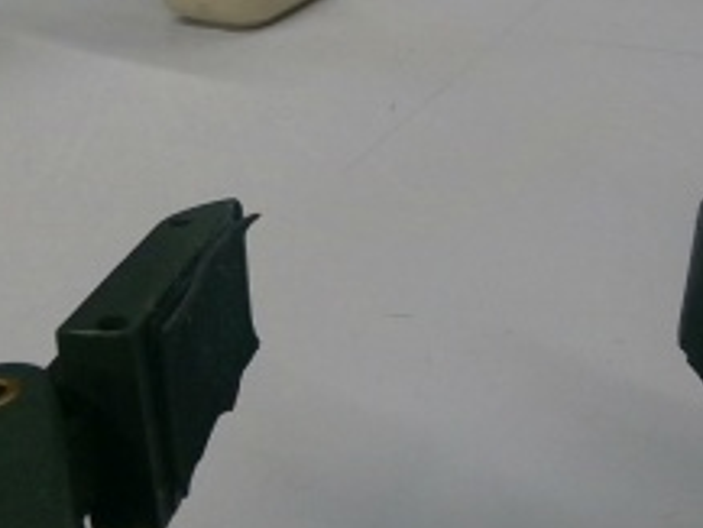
distance camera to pixel x=17, y=254	24.3 cm
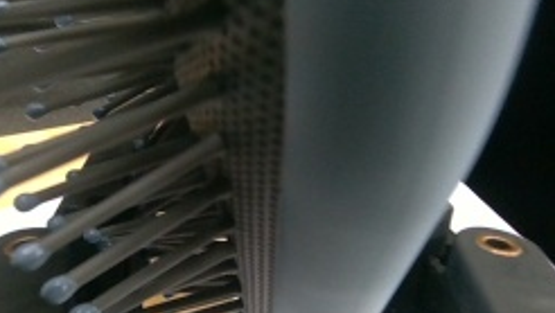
distance camera to pixel x=25, y=311	6.0 cm
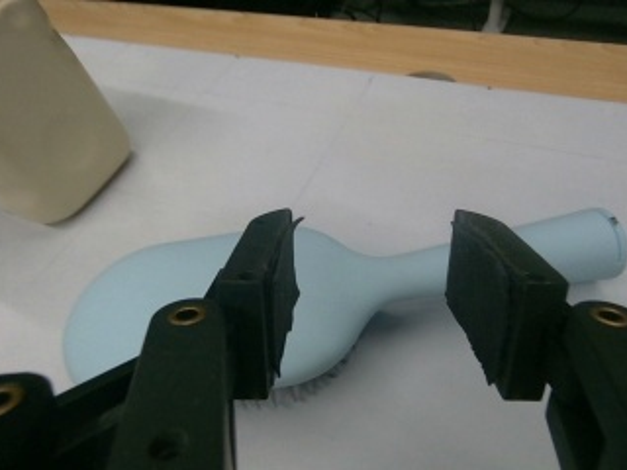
distance camera to pixel x=508, y=294	7.5 cm
